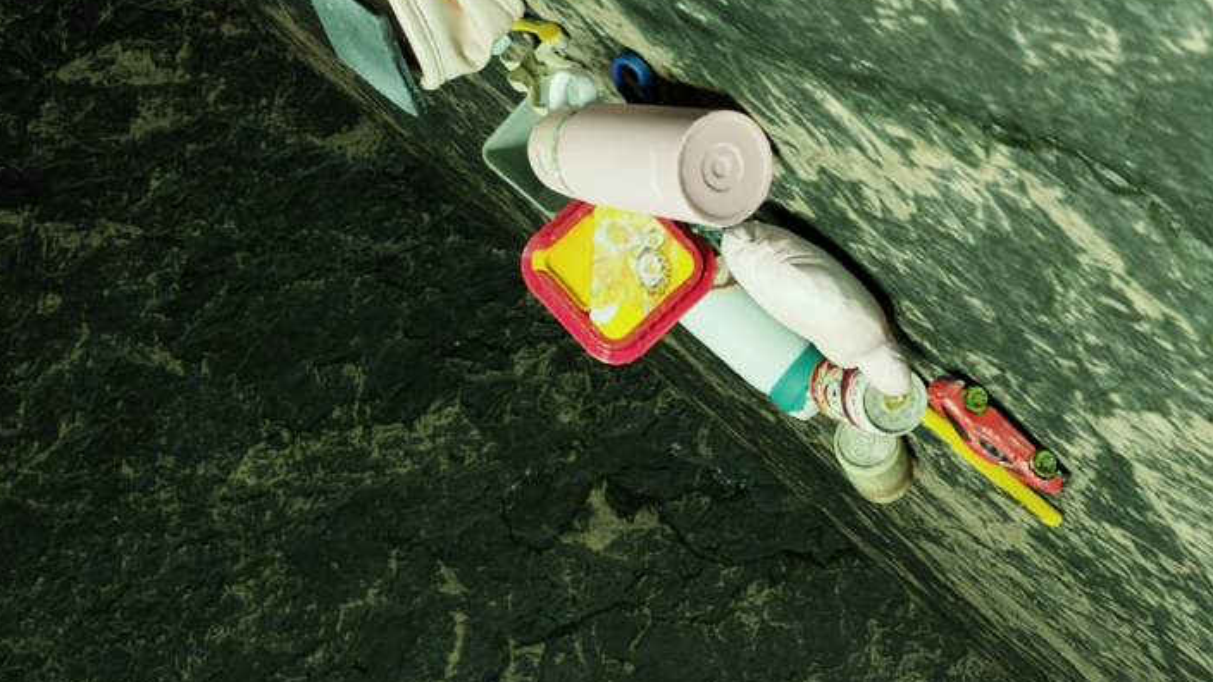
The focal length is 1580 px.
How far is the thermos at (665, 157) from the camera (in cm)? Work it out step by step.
Edges: (526, 151), (773, 171)
Real size across the view ≈ 14.9 cm
Size in pixels = √((773 − 526)² + (171 − 151)²) = 248 px
Depth = focal length × real size ÷ size in pixels = 1580 × 14.9 ÷ 248 = 94.9 cm
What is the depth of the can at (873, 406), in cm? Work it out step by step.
Edges: (809, 389), (928, 410)
Real size across the view ≈ 9.0 cm
Size in pixels = √((928 − 809)² + (410 − 389)²) = 121 px
Depth = focal length × real size ÷ size in pixels = 1580 × 9.0 ÷ 121 = 117.5 cm
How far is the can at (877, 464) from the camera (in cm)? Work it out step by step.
Edges: (875, 432), (875, 503)
Real size across the view ≈ 6.3 cm
Size in pixels = 503 − 432 = 71 px
Depth = focal length × real size ÷ size in pixels = 1580 × 6.3 ÷ 71 = 140.2 cm
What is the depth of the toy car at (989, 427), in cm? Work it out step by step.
Edges: (935, 379), (1057, 493)
Real size across the view ≈ 10.8 cm
Size in pixels = √((1057 − 935)² + (493 − 379)²) = 167 px
Depth = focal length × real size ÷ size in pixels = 1580 × 10.8 ÷ 167 = 102.2 cm
